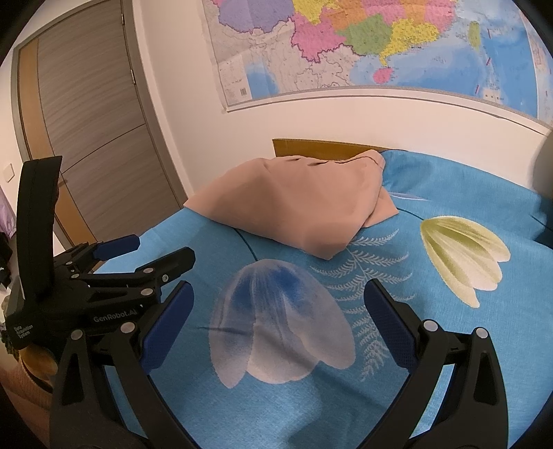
whether pixel (259,270) is farther from the viewer than pixel (146,199)
(yes/no)
=> No.
whether pixel (435,156) is farther from the viewer than pixel (292,309)
(yes/no)
=> Yes.
whether pixel (171,55) is farther from the viewer than pixel (429,229)
(yes/no)
=> Yes.
What depth would a depth sensor at the camera report for pixel (242,377) (centimeters)?
=> 13.0 centimetres.
